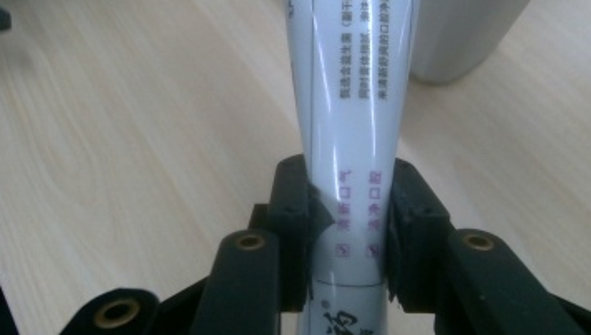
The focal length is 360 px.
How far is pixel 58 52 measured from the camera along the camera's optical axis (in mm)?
259

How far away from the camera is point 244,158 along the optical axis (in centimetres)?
22.2

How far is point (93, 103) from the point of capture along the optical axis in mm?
244

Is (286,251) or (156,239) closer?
(286,251)

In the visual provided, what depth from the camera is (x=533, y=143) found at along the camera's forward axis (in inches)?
8.10

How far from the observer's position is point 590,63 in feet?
0.71

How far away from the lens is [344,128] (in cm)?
8.2

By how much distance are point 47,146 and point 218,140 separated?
115 millimetres

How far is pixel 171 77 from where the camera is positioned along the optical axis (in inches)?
9.57

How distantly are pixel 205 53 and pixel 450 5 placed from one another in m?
0.16

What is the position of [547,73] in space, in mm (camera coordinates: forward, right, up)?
(216, 157, 58)

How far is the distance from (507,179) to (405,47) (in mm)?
159

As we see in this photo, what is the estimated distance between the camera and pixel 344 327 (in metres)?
0.09

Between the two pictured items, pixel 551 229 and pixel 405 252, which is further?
pixel 551 229

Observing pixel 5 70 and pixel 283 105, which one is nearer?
pixel 283 105

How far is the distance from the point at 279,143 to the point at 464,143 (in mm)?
110

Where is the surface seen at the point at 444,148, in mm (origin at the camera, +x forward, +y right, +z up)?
(210, 88, 11)

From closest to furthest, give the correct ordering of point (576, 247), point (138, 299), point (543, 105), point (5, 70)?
point (138, 299) < point (576, 247) < point (543, 105) < point (5, 70)

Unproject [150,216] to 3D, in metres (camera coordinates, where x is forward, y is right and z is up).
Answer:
(0.218, -0.086, -0.029)

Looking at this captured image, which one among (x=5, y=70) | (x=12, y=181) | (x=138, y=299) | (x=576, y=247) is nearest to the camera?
(x=138, y=299)

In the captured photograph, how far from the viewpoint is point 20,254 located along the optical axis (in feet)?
0.72

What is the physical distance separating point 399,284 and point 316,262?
0.79 inches

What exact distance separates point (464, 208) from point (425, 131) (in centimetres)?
5.0
